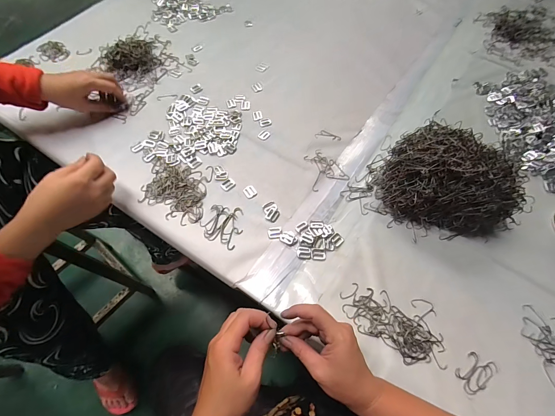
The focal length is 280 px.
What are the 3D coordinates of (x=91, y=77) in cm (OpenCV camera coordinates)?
(-32.6, -22.8, 50.8)

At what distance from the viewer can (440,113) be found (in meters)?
0.594

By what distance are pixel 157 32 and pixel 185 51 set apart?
9.3cm

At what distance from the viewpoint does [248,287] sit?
41.7 centimetres

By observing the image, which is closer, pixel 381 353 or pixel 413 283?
pixel 381 353

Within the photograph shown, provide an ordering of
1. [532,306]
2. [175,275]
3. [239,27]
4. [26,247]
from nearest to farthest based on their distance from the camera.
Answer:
1. [26,247]
2. [532,306]
3. [239,27]
4. [175,275]

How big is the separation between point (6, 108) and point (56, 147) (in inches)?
5.41

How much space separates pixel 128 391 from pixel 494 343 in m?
1.125

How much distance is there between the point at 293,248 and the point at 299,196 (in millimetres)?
96

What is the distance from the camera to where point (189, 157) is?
51.6cm

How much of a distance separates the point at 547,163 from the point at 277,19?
0.652 metres

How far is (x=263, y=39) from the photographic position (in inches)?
26.35

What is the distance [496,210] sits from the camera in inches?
16.53

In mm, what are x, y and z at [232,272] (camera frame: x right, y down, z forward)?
(-67, 97, 427)

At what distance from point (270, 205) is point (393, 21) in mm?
630

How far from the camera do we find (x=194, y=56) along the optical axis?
0.641 meters

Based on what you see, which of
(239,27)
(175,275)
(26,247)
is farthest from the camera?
(175,275)

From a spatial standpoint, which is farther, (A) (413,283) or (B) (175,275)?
(B) (175,275)

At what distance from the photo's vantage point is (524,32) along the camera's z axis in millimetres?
709

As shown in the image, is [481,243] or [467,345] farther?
[481,243]

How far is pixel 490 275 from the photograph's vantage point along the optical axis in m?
0.432

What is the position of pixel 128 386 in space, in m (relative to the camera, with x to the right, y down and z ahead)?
(-0.528, 0.633, 1.008)

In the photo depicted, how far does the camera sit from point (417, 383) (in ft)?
1.194
